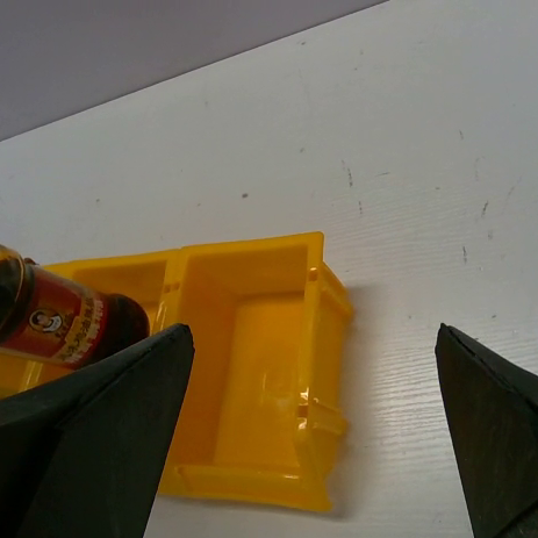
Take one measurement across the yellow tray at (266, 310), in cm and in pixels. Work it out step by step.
Physical span ≈ 18.3 cm
Edge pixels: (194, 247), (222, 497)
Apparent span = √((222 − 194)² + (497 − 247)²) = 252 px
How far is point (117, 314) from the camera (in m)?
0.319
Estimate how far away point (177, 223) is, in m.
0.481
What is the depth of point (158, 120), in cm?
56.4
